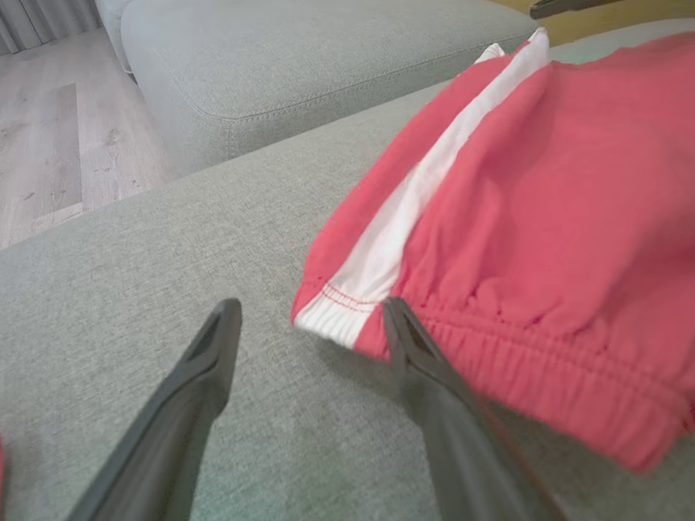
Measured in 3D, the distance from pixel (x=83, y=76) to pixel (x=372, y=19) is 1836 mm.
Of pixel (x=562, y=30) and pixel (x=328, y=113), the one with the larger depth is pixel (x=562, y=30).
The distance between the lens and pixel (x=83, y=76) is 1672 mm.
